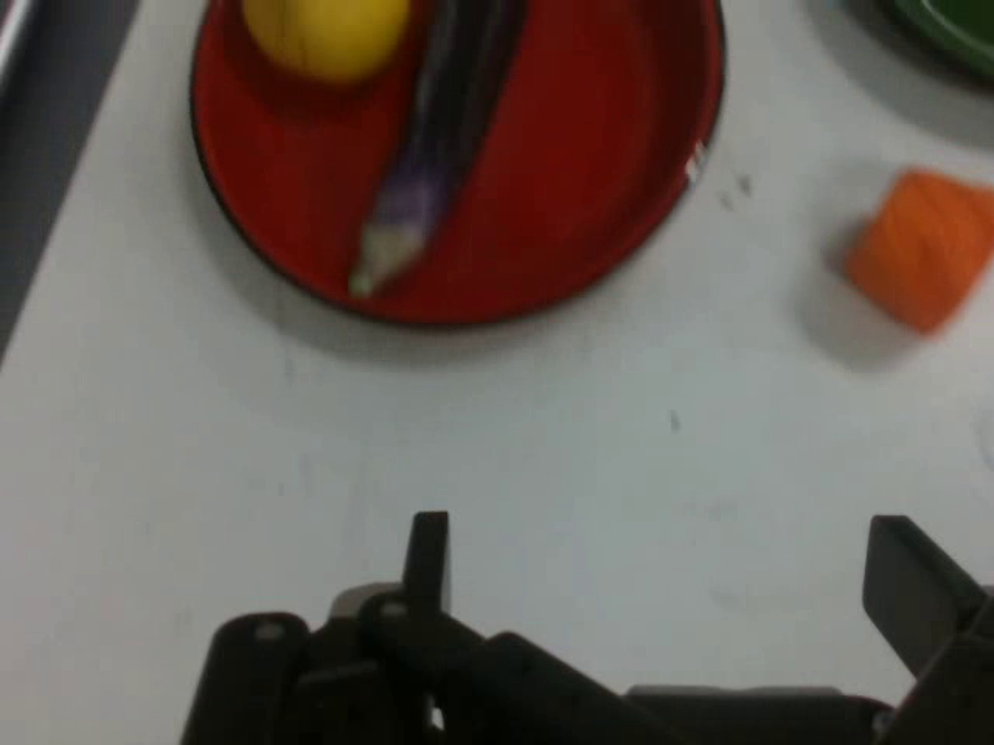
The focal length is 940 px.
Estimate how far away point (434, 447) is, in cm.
42.6
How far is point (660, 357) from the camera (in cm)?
42.3
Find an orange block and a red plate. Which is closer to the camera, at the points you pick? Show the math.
Orange block: at (923, 249), depth ~ 36.3 cm
Red plate: at (590, 202), depth ~ 43.5 cm
Comparison: 36.3 < 43.5
Closer: orange block
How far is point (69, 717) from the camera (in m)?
0.42
